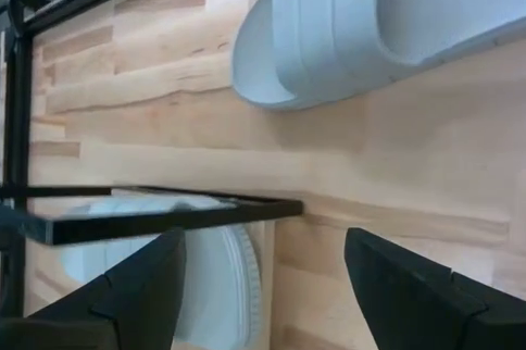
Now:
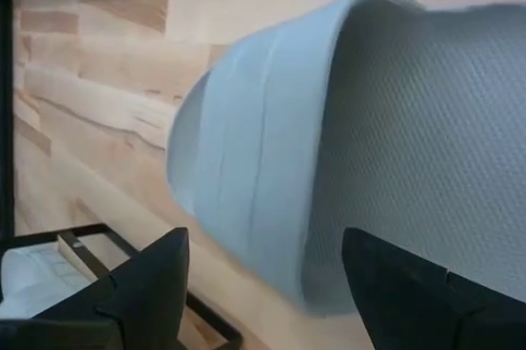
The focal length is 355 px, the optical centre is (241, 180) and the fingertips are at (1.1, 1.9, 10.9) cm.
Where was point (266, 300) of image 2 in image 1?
[322, 158]
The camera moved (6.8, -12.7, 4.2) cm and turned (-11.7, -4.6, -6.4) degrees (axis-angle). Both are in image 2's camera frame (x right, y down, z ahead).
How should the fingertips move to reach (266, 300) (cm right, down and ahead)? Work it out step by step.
Match in image 1: (322, 158)
Lens distortion: small
With the camera's turn undone = (322, 158) rotated by (11.7, 4.6, 6.4) degrees = (362, 94)
Shift in y = 94 − 300 = -206 px
Pixels from centre = 94 − 180 = -86 px
Depth = (focal length × move down − pixels from centre × move ahead) / shift = (355 × (-12.7) − (-86) × 4.2) / (-206) = (-4508.5 − (-361.2)) / (-206) = -4147.3 / (-206) = 20.1 cm
Right of the camera = (x − centre x) × depth / focal length = (266 − 241) × 20.1 / 355 = 1.4 cm
Down from the camera = (y − centre y) × depth / focal length = (300 − 180) × 20.1 / 355 = 6.8 cm
From the fingertips = (right, down, depth) − fingertips = (1.4, 6.8, 20.1) − (1.1, 1.9, 10.9) = (0.3, 4.9, 9.2) cm
Between the fingers? no
